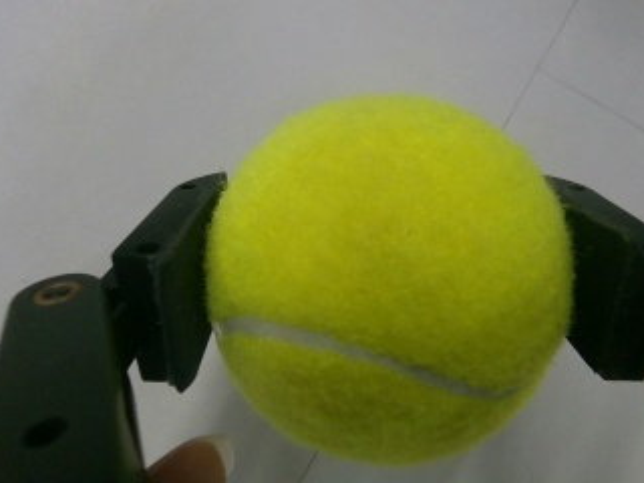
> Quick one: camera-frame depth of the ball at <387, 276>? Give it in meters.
0.065
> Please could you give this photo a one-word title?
Grip
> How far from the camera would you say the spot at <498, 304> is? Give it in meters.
0.065
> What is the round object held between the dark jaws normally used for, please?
Playing tennis
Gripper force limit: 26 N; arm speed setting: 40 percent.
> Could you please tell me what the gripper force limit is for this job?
The gripper force limit is 26 N.
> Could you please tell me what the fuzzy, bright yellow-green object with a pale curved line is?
A tennis ball
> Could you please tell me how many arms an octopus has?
An octopus has eight arms.
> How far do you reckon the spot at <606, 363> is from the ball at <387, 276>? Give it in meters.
0.051
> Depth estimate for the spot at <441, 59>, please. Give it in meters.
0.159
